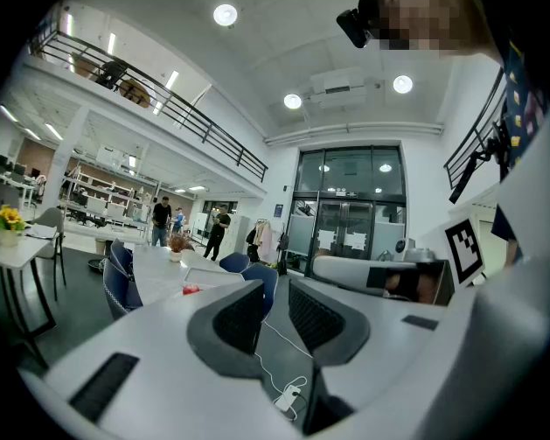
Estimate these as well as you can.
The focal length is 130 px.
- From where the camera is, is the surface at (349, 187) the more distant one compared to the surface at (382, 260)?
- Yes
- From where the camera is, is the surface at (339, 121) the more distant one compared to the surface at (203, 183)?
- No
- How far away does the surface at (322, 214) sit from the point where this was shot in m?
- It's about 3.92 meters away.
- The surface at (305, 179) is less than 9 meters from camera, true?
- Yes
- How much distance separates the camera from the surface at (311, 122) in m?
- The surface at (311, 122) sits about 4.11 meters away.
